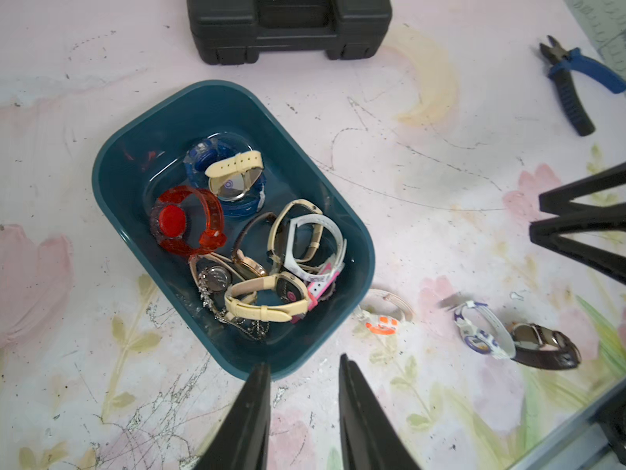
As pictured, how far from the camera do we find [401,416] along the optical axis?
0.930ft

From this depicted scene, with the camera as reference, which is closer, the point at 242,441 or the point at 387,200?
the point at 242,441

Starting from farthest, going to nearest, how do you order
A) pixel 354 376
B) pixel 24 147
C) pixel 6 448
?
1. pixel 24 147
2. pixel 6 448
3. pixel 354 376

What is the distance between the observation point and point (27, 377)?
0.762ft

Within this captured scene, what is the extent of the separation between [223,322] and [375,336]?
16.1 centimetres

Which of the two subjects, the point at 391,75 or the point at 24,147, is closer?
the point at 24,147

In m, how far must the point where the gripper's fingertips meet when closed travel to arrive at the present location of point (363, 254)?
0.16

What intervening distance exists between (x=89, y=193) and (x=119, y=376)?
0.18 metres

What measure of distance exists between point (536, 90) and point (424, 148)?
0.719 feet

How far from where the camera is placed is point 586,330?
34.1 centimetres

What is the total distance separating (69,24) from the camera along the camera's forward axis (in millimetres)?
296

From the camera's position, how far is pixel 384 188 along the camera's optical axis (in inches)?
12.96

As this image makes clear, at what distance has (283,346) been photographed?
0.824ft

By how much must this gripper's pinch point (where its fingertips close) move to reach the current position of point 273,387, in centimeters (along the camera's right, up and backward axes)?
(-3.7, -9.5, -17.1)

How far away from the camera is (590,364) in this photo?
333 millimetres

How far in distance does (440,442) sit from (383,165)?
0.29 metres

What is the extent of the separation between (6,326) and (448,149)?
0.52 metres

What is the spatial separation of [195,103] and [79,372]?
0.858ft

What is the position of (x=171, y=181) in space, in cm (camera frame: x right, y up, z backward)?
(-15.4, 5.5, -28.1)

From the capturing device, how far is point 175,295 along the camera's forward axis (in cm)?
20.7

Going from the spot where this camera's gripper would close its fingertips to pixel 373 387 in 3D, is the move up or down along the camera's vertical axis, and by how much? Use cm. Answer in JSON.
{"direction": "down", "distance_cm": 10.3}

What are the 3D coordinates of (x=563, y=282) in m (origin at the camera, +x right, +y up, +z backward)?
(0.320, -0.057, -0.348)

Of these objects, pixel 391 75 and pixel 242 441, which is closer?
pixel 242 441

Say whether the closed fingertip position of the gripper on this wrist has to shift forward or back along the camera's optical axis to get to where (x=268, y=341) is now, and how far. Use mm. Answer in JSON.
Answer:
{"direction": "forward", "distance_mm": 169}

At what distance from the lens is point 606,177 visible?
187 millimetres

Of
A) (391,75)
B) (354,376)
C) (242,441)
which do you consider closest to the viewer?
(242,441)

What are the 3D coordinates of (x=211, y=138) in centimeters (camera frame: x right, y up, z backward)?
(-10.6, 9.4, -26.9)
